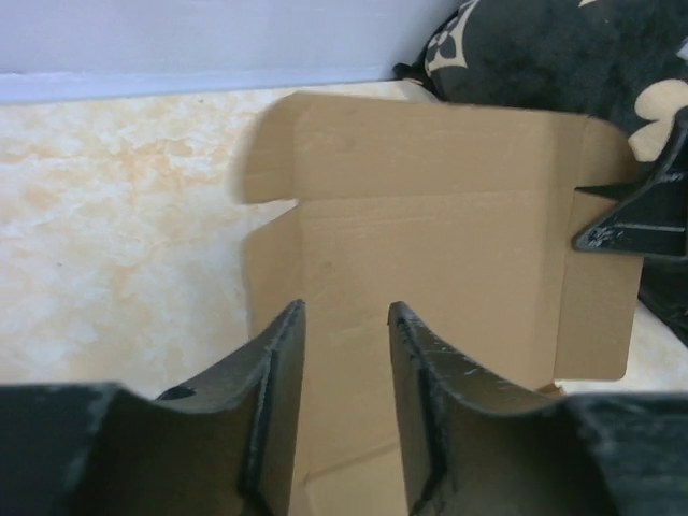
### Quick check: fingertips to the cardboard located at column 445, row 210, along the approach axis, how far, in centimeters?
13.3 cm

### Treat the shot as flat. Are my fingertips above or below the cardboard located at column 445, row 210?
Below

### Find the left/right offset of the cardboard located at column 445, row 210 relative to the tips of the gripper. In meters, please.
Right 0.065 m

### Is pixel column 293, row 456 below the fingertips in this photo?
Yes

